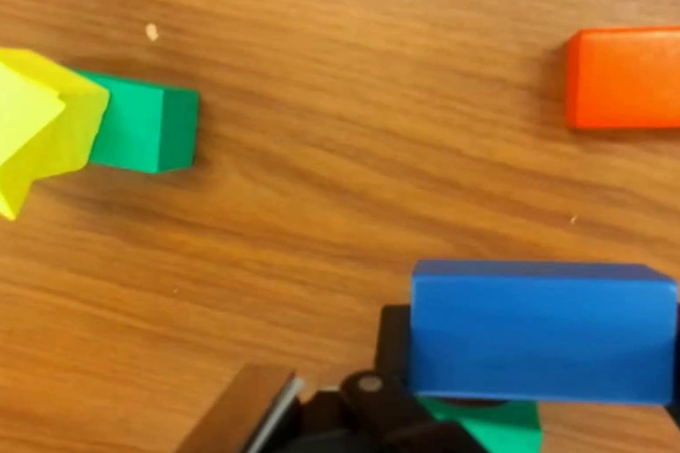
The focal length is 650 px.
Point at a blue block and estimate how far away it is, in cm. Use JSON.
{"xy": [543, 337], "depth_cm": 15.2}
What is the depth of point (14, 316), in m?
0.27
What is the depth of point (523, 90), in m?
0.23
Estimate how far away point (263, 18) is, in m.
0.23
